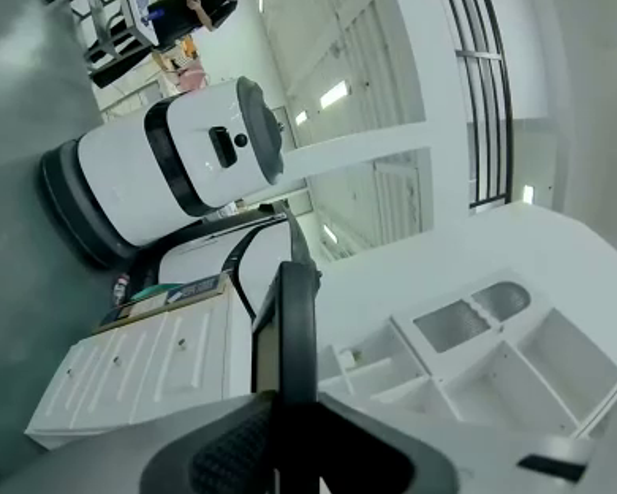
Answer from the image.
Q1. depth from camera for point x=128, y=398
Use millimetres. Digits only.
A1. 399

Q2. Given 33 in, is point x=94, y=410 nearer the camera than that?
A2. yes

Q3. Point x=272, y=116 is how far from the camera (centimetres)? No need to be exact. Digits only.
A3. 98

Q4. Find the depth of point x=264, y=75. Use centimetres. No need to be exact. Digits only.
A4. 498

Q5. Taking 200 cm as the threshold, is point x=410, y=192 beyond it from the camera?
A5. yes

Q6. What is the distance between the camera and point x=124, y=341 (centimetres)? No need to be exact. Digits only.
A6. 59

